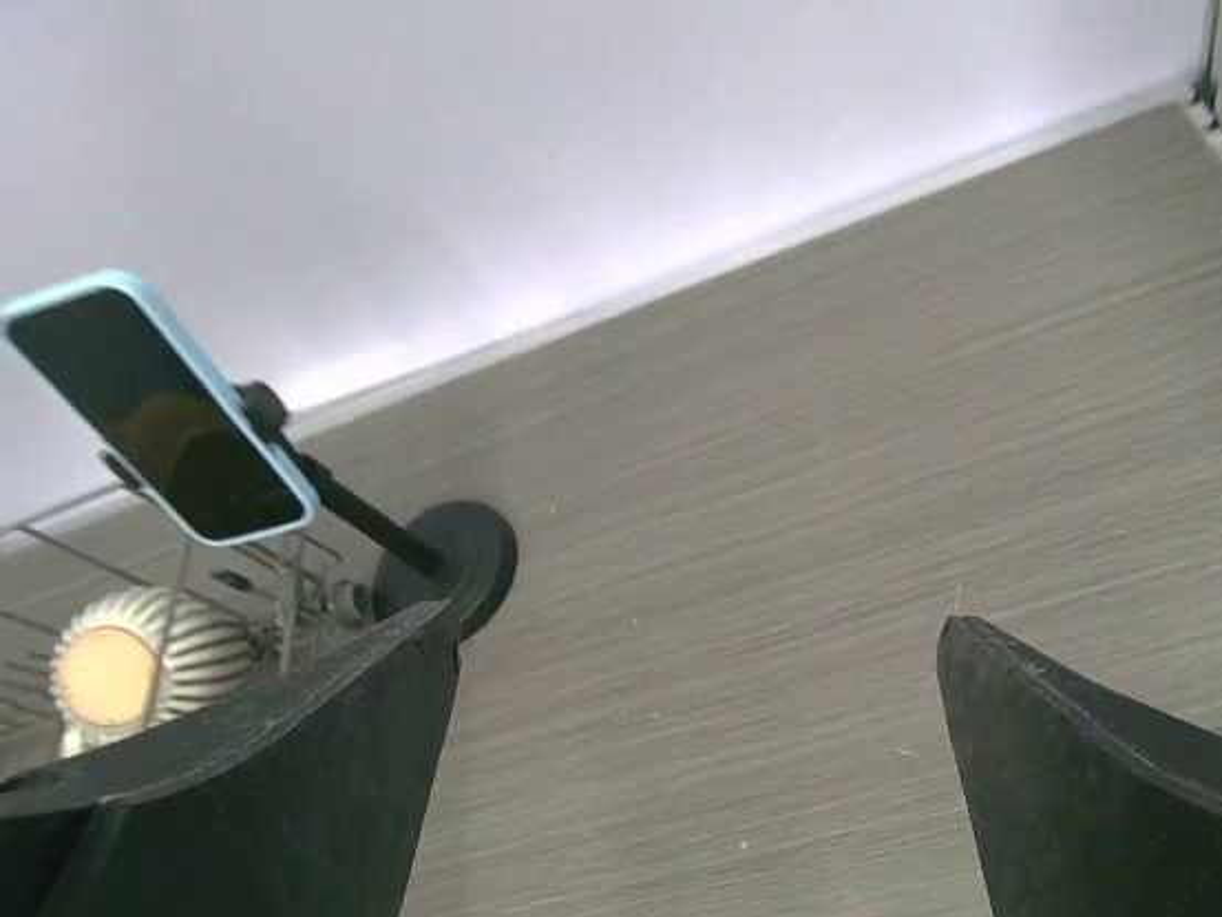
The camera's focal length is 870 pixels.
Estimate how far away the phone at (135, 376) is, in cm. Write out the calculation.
Actual size ≈ 15.1 cm
Endpoints: (56, 286), (273, 534)
Apparent size = sqrt((273 - 56)^2 + (534 - 286)^2) = 330 px
Depth = focal length * actual size / apparent size = 870 * 15.1 / 330 = 39.8 cm
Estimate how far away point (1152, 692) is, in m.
0.409
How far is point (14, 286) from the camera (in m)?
0.648
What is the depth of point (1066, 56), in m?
0.584
